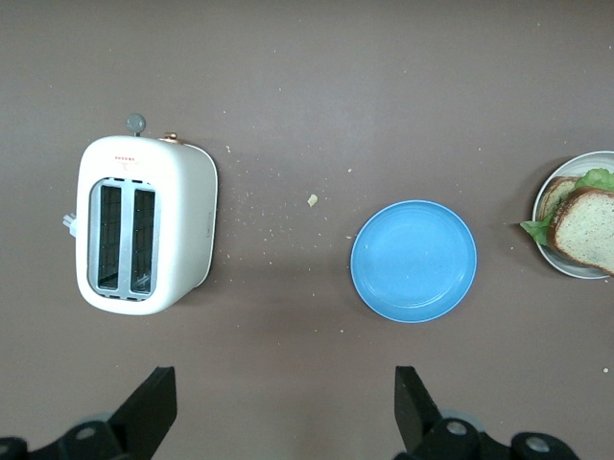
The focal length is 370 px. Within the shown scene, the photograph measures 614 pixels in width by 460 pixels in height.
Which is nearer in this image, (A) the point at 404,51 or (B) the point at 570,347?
(A) the point at 404,51

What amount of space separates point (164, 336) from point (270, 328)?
7.29 inches

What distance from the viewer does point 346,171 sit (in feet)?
1.942

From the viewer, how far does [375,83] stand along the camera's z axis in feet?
1.874

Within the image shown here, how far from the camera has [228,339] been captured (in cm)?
63.9

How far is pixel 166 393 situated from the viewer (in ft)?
0.467

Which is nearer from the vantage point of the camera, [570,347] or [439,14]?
[439,14]

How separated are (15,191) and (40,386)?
13.76 inches

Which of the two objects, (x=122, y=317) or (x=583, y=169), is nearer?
(x=583, y=169)

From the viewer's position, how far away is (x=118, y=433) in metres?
0.111

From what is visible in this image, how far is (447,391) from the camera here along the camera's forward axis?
2.108 ft

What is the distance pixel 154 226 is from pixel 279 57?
321mm

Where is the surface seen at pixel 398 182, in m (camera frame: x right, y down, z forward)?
(0.141, -0.082, 0.592)

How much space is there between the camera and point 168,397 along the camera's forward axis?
14.3cm

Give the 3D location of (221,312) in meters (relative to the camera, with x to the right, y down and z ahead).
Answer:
(-0.152, 0.134, 0.633)

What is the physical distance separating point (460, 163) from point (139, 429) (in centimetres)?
57.8

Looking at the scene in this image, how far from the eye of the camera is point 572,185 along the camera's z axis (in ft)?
1.846

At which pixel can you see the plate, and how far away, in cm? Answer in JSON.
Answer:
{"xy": [567, 268], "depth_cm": 58.7}
